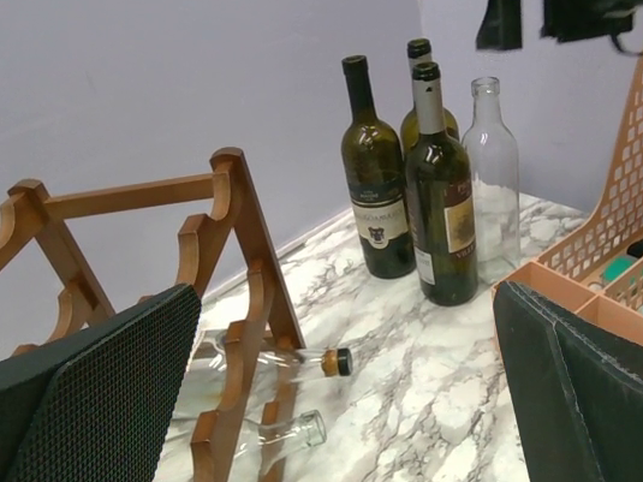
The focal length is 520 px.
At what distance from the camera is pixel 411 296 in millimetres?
670

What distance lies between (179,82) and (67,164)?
6.37 inches

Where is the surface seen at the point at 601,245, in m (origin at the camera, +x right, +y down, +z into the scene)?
(0.339, 0.006, 0.599)

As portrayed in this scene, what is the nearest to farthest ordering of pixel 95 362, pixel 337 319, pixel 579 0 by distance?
pixel 95 362 < pixel 579 0 < pixel 337 319

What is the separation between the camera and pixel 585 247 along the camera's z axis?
1.922 feet

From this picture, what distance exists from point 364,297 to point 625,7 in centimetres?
44.7

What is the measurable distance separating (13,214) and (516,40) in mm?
478

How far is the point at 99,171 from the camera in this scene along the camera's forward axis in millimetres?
636

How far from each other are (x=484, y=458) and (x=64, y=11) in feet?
2.00

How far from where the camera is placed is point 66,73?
57.9cm

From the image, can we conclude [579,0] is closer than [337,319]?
Yes

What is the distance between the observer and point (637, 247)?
23.41 inches

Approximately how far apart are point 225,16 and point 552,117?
0.49 metres

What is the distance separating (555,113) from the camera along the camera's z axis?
750 millimetres

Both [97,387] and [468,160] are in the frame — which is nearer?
[97,387]

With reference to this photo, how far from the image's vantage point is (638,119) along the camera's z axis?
1.796 ft

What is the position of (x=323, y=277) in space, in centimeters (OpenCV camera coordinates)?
(0.5, 5.1, 75.0)

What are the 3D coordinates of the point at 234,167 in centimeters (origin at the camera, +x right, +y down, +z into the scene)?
(-7.7, -6.7, 47.9)

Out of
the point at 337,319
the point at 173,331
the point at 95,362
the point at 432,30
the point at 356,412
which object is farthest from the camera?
the point at 432,30

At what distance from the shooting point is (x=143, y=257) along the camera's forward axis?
27.97 inches

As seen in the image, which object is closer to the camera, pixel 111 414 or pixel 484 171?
pixel 111 414

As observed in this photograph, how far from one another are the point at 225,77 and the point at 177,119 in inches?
3.33

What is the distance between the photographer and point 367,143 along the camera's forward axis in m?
0.61
